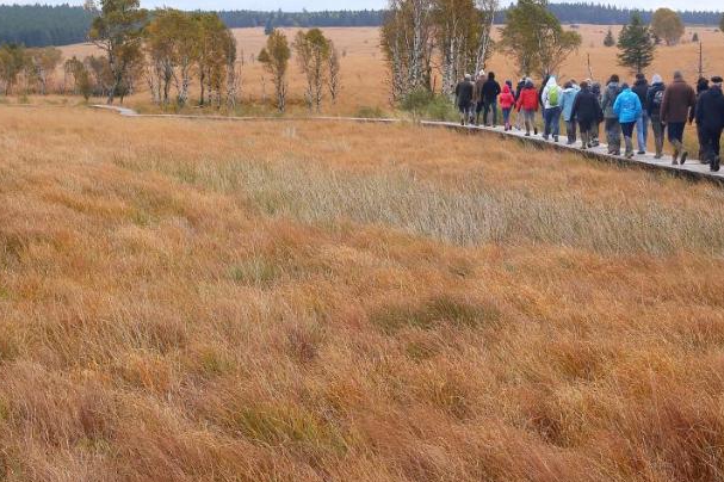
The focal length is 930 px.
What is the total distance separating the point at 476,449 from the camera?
444 cm

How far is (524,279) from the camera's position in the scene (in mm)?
8213

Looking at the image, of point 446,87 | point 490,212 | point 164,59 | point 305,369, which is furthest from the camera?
point 164,59

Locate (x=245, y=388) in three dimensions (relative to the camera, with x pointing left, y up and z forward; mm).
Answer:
(644, -807, 5320)

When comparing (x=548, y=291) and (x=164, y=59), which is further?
(x=164, y=59)

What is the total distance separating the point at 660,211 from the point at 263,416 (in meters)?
8.56

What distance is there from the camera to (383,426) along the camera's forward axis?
4.72 metres

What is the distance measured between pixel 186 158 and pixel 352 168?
12.4ft

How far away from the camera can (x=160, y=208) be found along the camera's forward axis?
488 inches

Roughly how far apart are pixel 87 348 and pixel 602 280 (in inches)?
173

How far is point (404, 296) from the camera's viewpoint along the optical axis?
7432 millimetres

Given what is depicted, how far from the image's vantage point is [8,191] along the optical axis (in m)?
12.7

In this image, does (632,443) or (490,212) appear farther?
(490,212)

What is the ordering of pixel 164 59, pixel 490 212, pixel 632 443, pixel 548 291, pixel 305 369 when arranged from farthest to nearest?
1. pixel 164 59
2. pixel 490 212
3. pixel 548 291
4. pixel 305 369
5. pixel 632 443

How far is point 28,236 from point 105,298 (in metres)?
2.92

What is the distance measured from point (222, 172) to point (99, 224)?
21.8ft

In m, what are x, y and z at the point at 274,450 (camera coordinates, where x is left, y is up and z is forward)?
(0.41, -0.99, 4.60)

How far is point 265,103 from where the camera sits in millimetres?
71048

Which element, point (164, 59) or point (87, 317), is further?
point (164, 59)

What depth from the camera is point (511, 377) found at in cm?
552

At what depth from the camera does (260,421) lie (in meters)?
4.98

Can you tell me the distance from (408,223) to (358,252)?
87.4 inches

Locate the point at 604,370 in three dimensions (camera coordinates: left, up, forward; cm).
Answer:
(-144, -76, 554)
